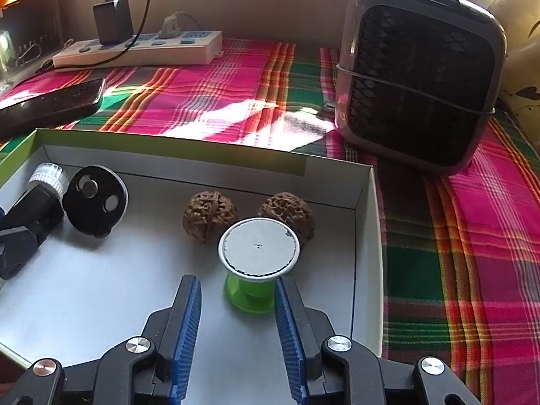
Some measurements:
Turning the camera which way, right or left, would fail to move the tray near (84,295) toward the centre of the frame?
Right
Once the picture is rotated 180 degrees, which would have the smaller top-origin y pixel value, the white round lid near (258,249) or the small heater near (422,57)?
The white round lid
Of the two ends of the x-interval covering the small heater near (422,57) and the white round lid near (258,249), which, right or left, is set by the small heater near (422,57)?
Right
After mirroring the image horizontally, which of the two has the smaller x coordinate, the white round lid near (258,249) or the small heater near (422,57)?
The small heater
